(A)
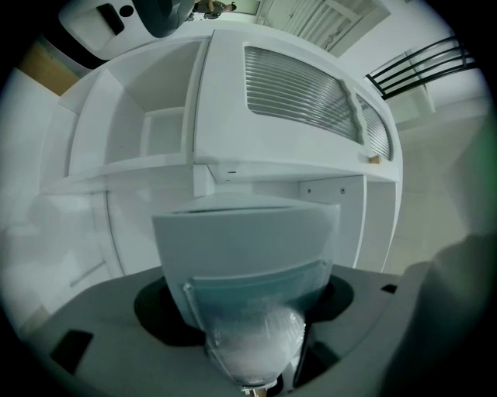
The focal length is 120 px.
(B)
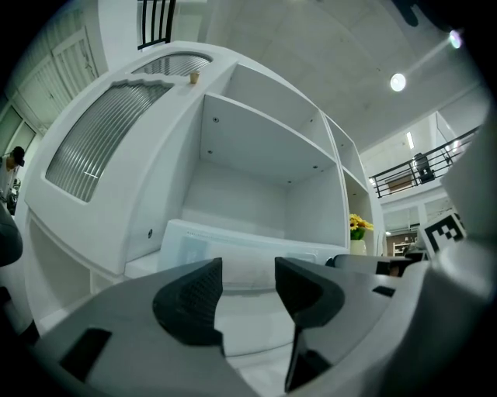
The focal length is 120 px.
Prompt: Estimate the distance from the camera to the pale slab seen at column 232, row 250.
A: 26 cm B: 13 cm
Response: B: 13 cm

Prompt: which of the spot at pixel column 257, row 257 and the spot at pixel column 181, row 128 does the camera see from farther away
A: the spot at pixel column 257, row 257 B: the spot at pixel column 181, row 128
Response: B: the spot at pixel column 181, row 128

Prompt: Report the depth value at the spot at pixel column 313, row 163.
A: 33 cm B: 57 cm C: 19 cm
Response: A: 33 cm

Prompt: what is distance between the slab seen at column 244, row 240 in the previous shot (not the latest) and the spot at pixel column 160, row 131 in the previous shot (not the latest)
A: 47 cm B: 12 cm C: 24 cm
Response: A: 47 cm

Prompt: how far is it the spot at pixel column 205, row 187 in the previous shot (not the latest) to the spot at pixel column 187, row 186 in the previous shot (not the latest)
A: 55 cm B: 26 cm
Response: B: 26 cm

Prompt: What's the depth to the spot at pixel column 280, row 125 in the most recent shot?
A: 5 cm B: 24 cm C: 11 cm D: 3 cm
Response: B: 24 cm

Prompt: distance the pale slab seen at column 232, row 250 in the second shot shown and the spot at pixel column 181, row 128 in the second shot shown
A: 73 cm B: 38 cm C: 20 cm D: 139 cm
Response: C: 20 cm

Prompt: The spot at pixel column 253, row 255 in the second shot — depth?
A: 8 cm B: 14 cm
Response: B: 14 cm

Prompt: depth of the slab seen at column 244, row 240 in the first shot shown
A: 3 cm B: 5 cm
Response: B: 5 cm

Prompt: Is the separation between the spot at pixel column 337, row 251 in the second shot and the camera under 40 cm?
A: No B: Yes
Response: B: Yes

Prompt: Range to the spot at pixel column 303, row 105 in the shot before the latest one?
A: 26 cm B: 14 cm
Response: B: 14 cm

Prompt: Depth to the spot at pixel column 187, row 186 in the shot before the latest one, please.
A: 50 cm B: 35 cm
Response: B: 35 cm

